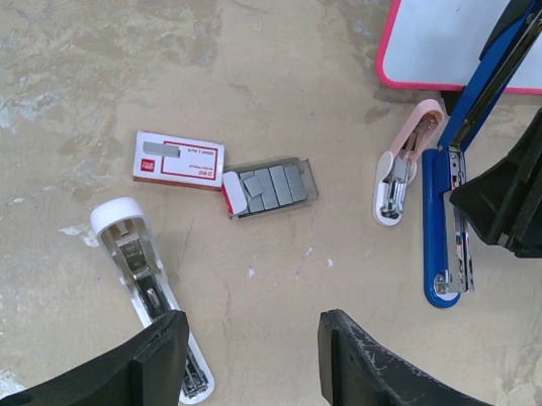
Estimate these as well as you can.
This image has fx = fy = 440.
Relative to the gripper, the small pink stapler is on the right.
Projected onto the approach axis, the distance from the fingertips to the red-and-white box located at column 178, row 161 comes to 19.7 cm.
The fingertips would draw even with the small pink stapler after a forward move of 24.0 cm.
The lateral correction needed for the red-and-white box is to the left.
